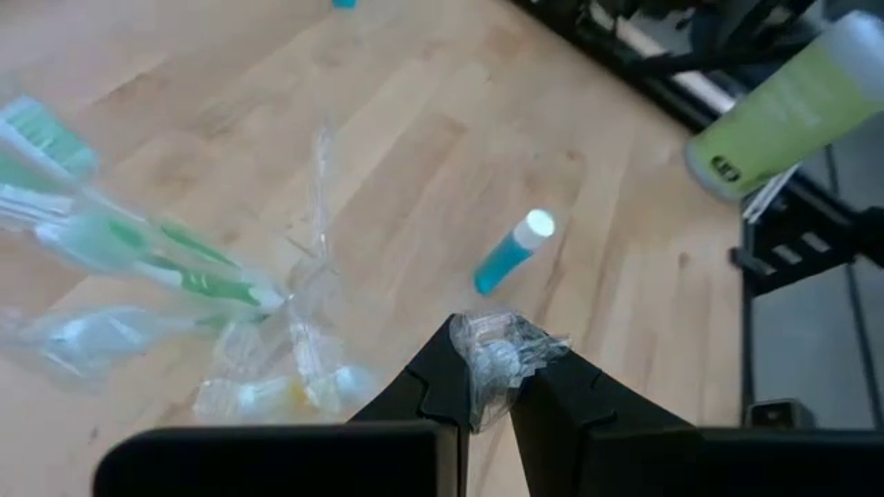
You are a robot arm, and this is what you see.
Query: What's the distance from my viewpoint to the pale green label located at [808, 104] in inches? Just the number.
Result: 19.4
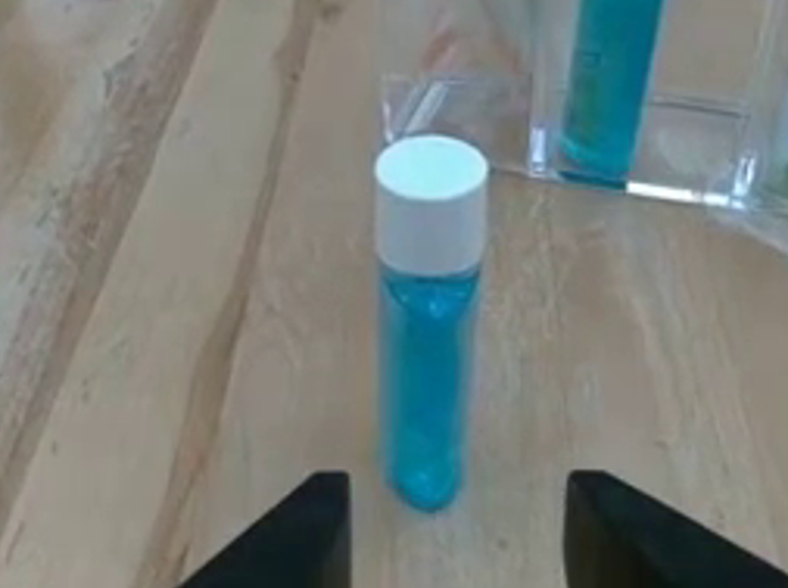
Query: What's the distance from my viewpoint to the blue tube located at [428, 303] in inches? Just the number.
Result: 7.9
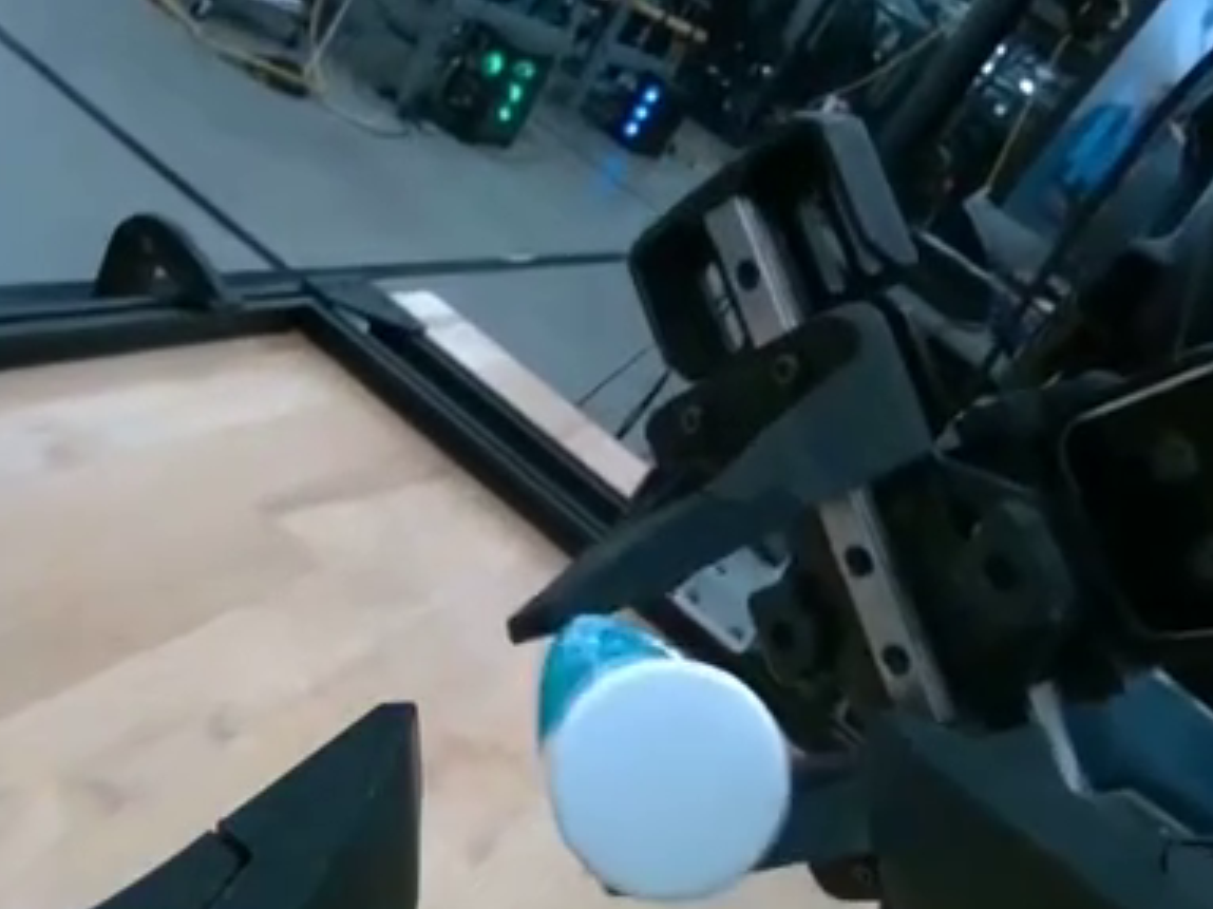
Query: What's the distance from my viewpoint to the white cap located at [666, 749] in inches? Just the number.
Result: 4.0
